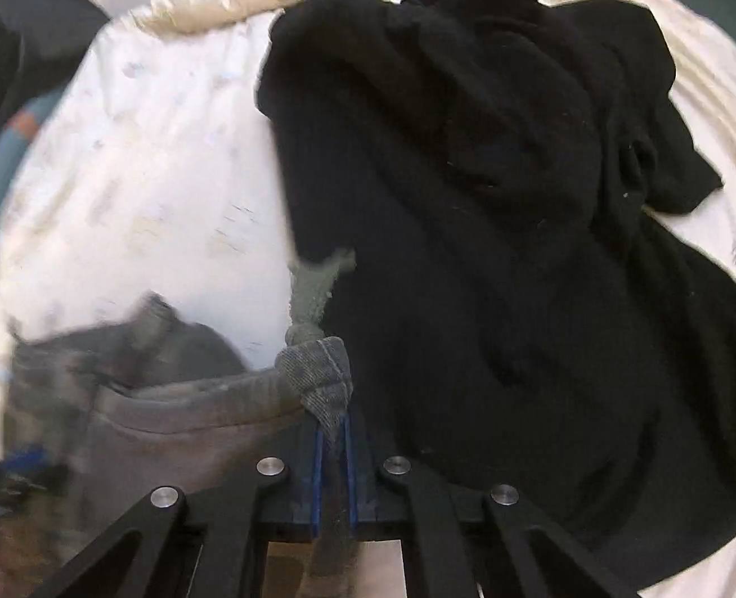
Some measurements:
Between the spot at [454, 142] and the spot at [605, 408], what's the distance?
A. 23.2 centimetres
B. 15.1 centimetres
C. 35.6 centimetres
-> B
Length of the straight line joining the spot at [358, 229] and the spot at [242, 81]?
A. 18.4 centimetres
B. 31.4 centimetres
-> B
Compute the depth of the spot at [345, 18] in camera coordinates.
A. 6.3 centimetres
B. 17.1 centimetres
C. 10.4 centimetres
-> B
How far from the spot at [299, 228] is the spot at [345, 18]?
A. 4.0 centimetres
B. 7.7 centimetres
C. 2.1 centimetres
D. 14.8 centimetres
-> D
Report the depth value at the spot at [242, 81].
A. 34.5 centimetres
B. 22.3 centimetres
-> A
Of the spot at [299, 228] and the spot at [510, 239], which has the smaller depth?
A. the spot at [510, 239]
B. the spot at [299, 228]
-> A
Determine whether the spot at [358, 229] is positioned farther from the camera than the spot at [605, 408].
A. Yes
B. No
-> A
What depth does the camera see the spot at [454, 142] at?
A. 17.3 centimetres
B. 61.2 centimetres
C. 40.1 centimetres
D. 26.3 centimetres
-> A
